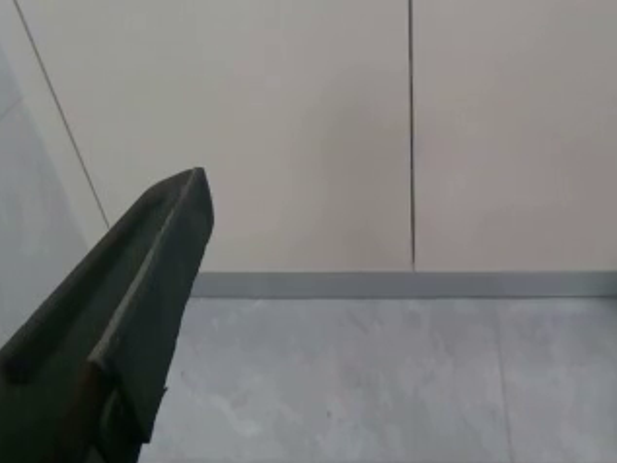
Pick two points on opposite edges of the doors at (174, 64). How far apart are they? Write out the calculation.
True span ≈ 39.0 cm
Opposite edges: (45, 64), (407, 64)
Apparent span = 407 - 45 = 362 px
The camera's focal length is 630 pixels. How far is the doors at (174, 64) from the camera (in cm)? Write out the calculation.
Depth = focal length × true span / apparent span = 630 × 39.0 / 362 = 67.9 cm
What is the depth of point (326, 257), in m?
0.882
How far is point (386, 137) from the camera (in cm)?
75.1
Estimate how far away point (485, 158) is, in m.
0.771
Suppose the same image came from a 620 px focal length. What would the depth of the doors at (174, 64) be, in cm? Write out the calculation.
Depth = focal length × true span / apparent span = 620 × 39.0 / 362 = 66.8 cm
